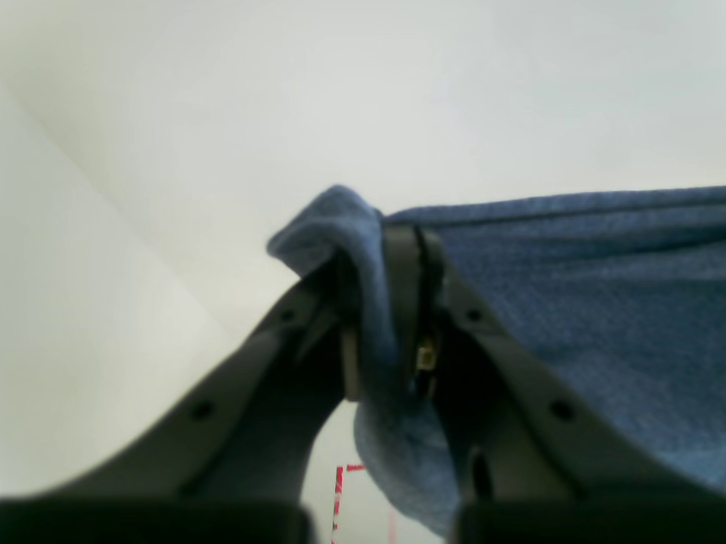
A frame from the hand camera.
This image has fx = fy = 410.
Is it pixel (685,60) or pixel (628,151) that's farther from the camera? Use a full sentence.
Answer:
As for pixel (685,60) and pixel (628,151), the farther away is pixel (628,151).
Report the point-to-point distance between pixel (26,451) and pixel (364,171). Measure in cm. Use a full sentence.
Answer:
Pixel (26,451) and pixel (364,171) are 58.9 centimetres apart.
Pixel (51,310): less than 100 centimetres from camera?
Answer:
yes
